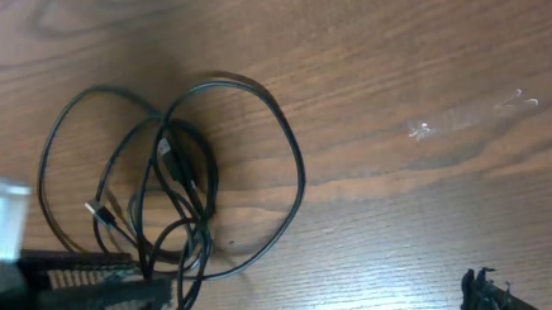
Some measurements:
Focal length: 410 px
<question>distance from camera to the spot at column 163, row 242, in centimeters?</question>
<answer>38.8 centimeters</answer>
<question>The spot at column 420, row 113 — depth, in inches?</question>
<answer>11.7 inches</answer>
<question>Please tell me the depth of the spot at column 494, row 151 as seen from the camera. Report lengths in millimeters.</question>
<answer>280 millimeters</answer>
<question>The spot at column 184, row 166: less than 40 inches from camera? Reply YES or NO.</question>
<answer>YES</answer>
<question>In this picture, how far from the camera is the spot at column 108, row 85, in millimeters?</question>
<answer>405 millimeters</answer>
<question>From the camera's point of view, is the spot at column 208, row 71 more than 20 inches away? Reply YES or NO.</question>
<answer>NO</answer>
